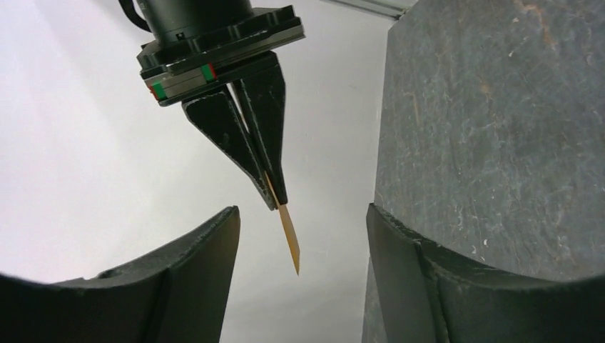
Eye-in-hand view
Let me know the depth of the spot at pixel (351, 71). about 78.8 centimeters
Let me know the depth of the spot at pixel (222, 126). about 15.7 centimeters
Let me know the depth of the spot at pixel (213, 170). about 69.7 centimeters
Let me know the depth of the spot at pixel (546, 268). about 34.8 centimeters
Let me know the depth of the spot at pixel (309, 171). about 74.7 centimeters
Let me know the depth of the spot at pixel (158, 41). about 16.0 centimeters
